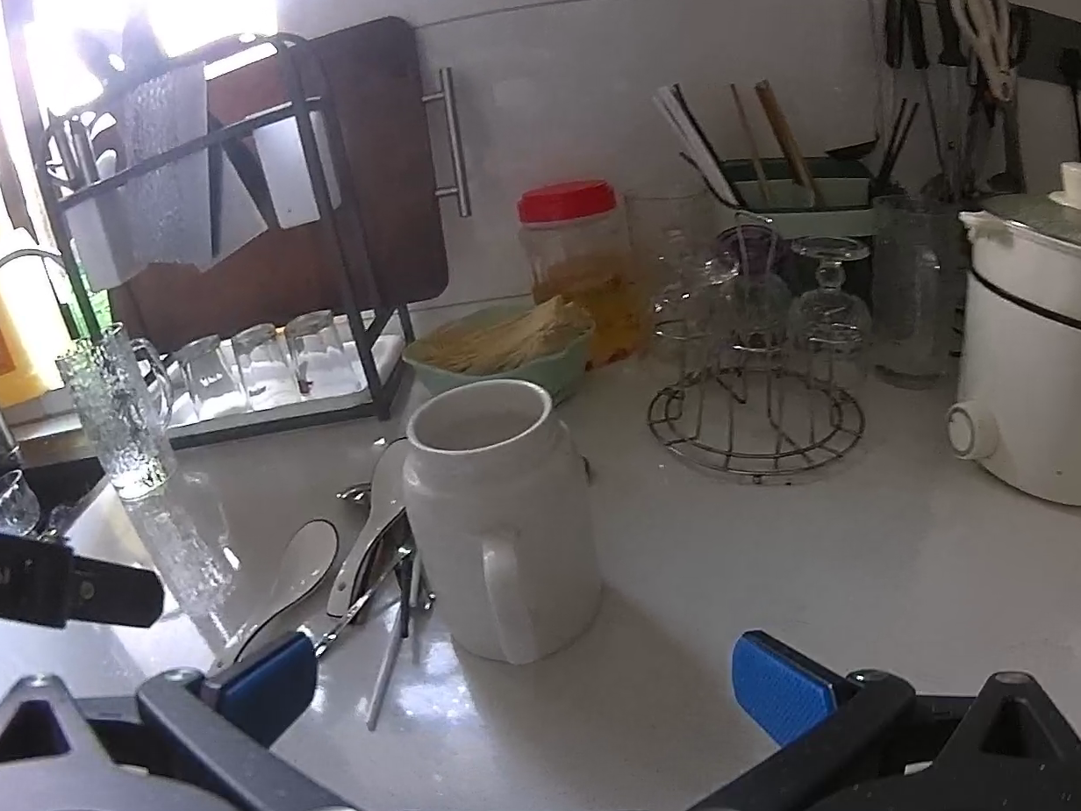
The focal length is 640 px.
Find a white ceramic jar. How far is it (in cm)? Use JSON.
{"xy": [493, 475], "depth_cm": 26.8}
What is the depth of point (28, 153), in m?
0.691
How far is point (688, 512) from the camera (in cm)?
40.6
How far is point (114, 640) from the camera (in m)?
0.382
